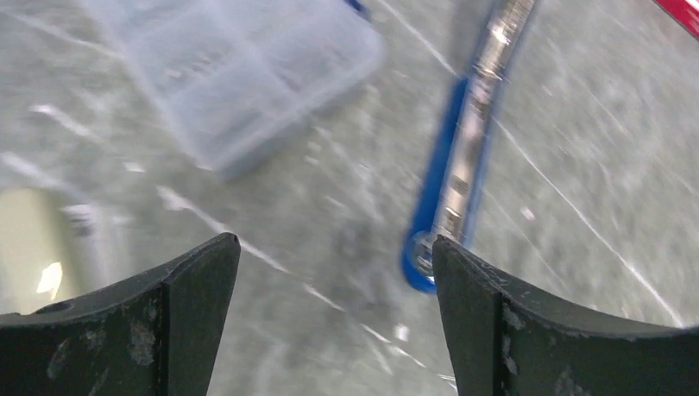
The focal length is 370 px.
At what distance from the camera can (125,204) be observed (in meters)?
0.237

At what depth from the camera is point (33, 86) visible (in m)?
0.262

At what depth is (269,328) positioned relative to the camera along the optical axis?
215mm

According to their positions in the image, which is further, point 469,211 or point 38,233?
point 469,211

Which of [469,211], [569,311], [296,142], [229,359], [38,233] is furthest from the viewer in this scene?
[296,142]

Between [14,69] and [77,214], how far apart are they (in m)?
0.129

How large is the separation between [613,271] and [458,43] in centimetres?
19.0

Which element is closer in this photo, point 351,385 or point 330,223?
point 351,385

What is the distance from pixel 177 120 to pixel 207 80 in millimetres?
31

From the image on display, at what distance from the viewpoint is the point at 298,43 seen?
0.231 meters

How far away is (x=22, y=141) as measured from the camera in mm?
249

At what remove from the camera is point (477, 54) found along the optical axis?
0.917 ft

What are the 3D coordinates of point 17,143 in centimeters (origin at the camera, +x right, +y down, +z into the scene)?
(-22.4, -3.7, 24.8)

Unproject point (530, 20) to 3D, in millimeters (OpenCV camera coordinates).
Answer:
(144, -141, 293)

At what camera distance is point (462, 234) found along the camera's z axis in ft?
0.737

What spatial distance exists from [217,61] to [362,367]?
0.201 metres

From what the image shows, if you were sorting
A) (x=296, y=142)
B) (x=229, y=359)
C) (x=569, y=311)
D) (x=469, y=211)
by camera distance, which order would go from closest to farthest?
(x=569, y=311) → (x=229, y=359) → (x=469, y=211) → (x=296, y=142)

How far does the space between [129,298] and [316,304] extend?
0.147 meters

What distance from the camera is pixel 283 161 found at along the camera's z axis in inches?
9.79

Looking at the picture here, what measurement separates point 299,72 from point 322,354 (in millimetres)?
167

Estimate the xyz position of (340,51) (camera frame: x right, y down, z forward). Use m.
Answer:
(-0.006, -0.091, 0.230)

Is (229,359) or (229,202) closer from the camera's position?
(229,359)

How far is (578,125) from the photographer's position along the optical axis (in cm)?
26.3
